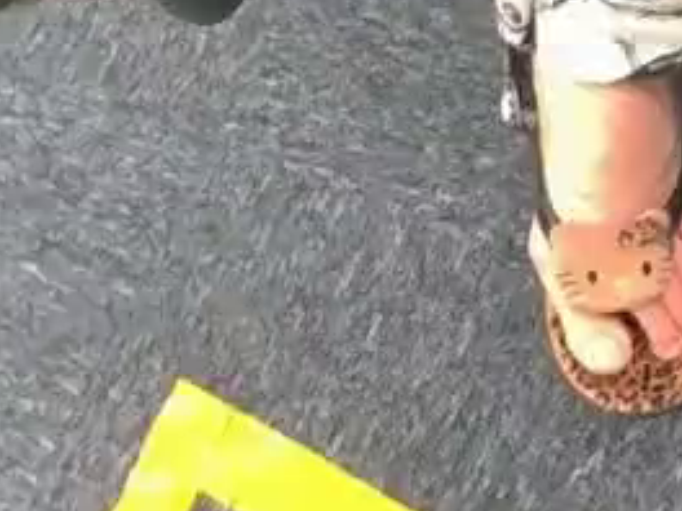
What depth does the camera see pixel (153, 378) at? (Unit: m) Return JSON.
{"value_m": 0.794}
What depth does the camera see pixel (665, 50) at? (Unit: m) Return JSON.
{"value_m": 0.465}
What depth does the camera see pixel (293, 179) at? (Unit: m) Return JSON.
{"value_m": 0.799}
